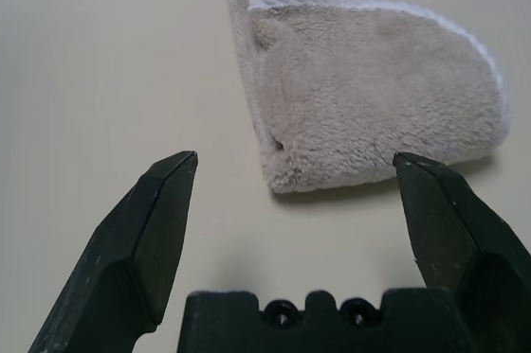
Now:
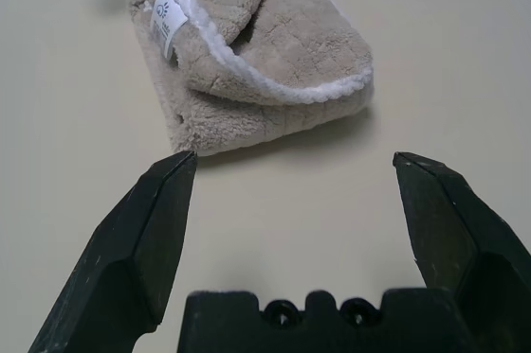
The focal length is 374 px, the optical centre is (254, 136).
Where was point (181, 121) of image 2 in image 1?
[279, 149]
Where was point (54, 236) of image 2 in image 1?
hidden
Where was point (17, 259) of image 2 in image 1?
hidden
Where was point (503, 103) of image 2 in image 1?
out of view
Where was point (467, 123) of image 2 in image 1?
out of view
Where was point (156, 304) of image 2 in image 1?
on the gripper
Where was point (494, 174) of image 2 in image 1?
out of view
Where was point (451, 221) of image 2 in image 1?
on the gripper
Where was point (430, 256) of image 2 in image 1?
on the gripper
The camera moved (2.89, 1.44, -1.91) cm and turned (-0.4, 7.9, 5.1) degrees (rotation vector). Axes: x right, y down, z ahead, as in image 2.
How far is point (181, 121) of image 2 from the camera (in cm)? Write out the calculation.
Same point in image 1: (279, 149)
Lens distortion: small
With the camera's turn undone = (279, 149) rotated by (0.4, -7.9, -5.1) degrees = (228, 146)
Disparity in x = 228 - 181 = 47 px
Pixels from centre = 228 - 254 = -26 px
Depth = (focal length * move right - pixels from centre * move ahead) / disparity = (374 * 2.89 - (-26) * (-1.91)) / 47 = (1080.86 - 49.66) / 47 = 1031.2 / 47 = 21.9 cm
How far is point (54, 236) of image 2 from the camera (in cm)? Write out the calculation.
Same point in image 1: hidden, so can't triangulate
Depth ≈ 17.4 cm
